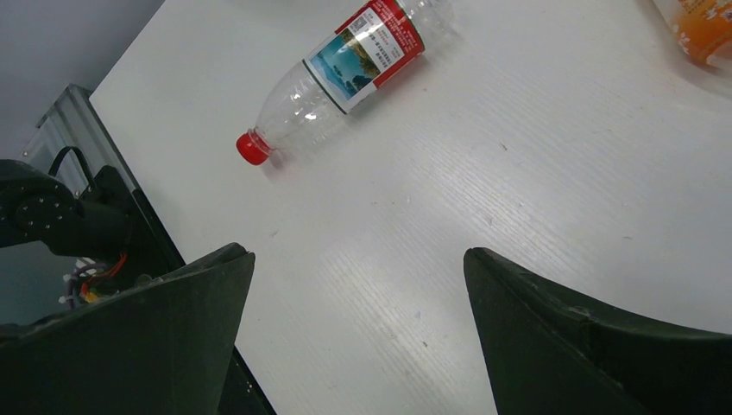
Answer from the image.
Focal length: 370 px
Input: depth of the surface at column 471, row 47
Roughly is fine. Spell it out.
Output: thirty-three centimetres
Input: Of the two, the surface at column 106, row 188 and the surface at column 628, row 22, which is closest to the camera?
Output: the surface at column 628, row 22
Input: Say the depth of the surface at column 621, row 312. Roughly is fine. Spell it out.
Output: eight centimetres
